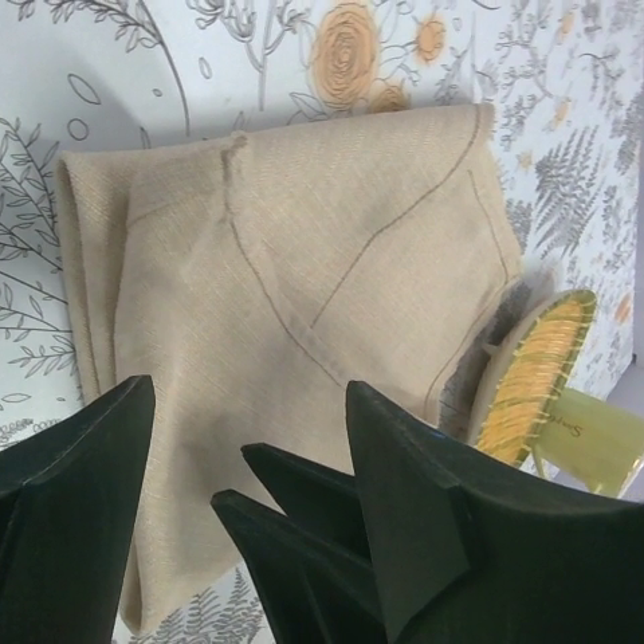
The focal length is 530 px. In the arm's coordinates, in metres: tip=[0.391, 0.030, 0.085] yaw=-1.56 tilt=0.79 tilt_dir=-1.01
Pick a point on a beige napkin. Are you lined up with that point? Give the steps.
Beige napkin: at (264, 269)
Spot straight below the gripper: (164, 333)
Error right in the image ≈ 0.047 m
Error up in the image ≈ 0.010 m
Image right, in the arm's axes = (cos(yaw), sin(yaw)) = (cos(-1.56), sin(-1.56)) = (0.011, -1.000)
Image up, in the arm's axes = (-sin(yaw), cos(yaw)) = (1.000, 0.011)
Move = error right · image right + error up · image up = 0.047 · (0.011, -1.000) + 0.010 · (1.000, 0.011) = (0.011, -0.047) m
Goal = tip + move = (0.391, 0.030) + (0.011, -0.047) = (0.402, -0.017) m
Distance to move = √(0.011² + (-0.047)²) = 0.048 m
Lined up (within 0.02 m)? 0.048 ≥ 0.02, so no
